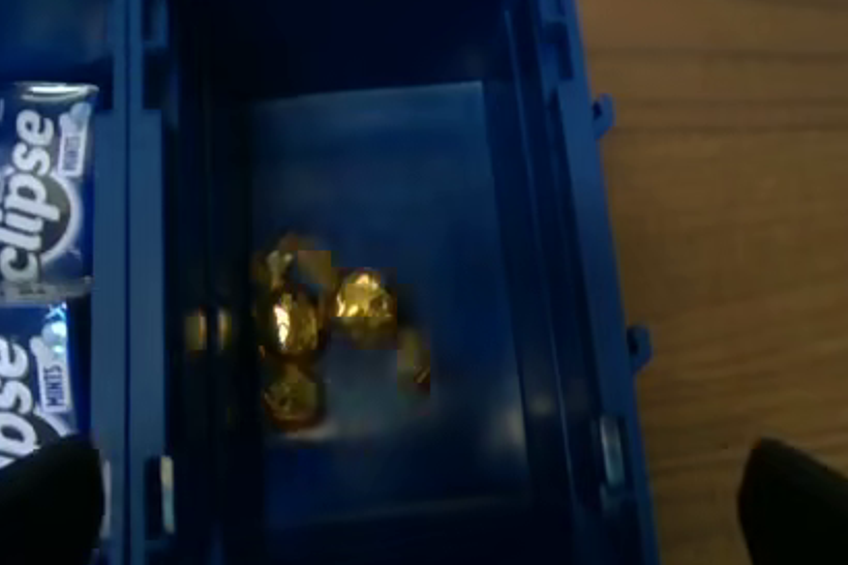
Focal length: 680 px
hand lateral shift for the blue packs at pixel (15, 207) - left 4.6 in
the blue packs at pixel (15, 207) distance from lens - 7.4 in
